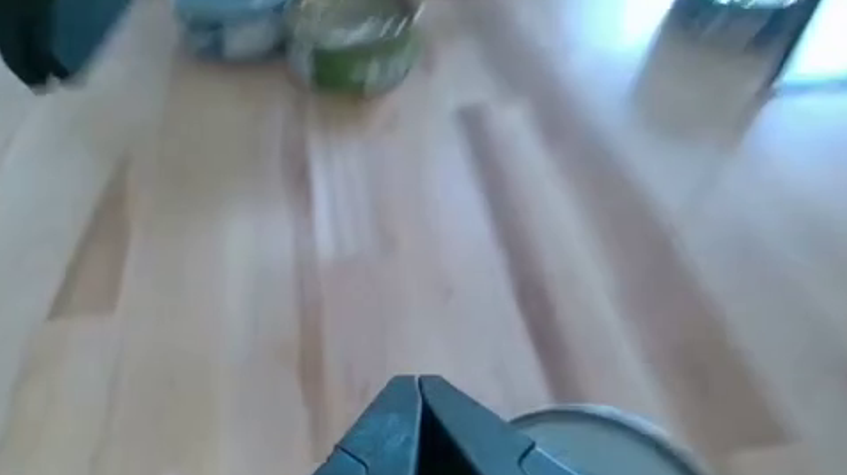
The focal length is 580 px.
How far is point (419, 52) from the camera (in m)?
0.39
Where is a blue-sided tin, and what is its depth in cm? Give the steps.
Position in the image: (229, 9)
Endpoints: (179, 20), (282, 20)
Size in pixels = 282 − 179 = 103 px
Real size ≈ 6.7 cm
Distance from the camera = focal length × real size / size in pixels = 580 × 6.7 / 103 = 37.7 cm
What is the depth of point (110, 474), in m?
0.21
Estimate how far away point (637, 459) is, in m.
0.18
